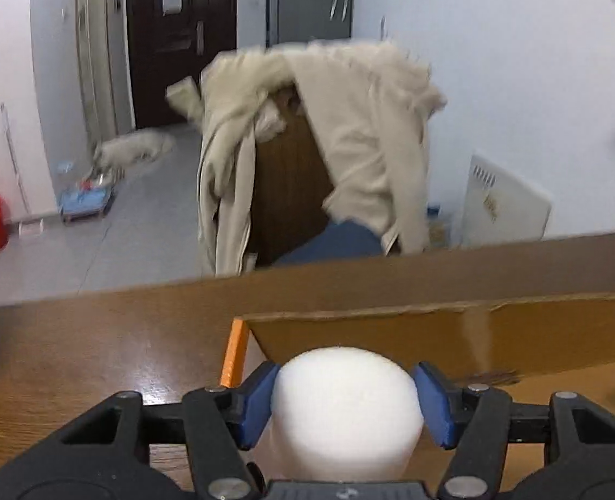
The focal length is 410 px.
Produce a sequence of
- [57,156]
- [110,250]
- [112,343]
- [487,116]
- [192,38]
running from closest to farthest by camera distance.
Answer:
1. [112,343]
2. [487,116]
3. [110,250]
4. [57,156]
5. [192,38]

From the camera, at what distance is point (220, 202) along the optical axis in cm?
84.5

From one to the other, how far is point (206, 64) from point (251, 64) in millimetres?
3612

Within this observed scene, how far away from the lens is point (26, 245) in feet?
6.753

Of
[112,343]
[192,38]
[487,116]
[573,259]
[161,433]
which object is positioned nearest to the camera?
[161,433]

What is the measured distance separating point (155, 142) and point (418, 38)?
2.492m

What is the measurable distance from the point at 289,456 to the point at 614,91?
968 millimetres

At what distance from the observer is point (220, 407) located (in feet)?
0.329

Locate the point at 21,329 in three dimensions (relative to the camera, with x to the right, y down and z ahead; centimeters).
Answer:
(-28.4, 7.2, 32.1)

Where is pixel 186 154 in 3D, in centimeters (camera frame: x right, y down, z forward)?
(-102.5, -80.5, 324.6)

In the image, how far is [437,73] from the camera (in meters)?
1.473

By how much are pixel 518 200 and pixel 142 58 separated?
4.032m

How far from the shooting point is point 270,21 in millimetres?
2384

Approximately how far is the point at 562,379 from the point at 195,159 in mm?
3171

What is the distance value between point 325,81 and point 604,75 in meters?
0.645

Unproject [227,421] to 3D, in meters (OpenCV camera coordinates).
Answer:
(-0.021, 0.044, 0.096)

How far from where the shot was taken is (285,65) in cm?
79.4

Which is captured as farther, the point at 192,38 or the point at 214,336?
the point at 192,38

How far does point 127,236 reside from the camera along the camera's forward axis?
2.078 metres

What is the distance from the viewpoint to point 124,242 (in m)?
2.021

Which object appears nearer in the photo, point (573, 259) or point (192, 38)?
point (573, 259)

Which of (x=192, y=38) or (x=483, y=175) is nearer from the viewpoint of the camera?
(x=483, y=175)

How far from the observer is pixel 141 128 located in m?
4.046
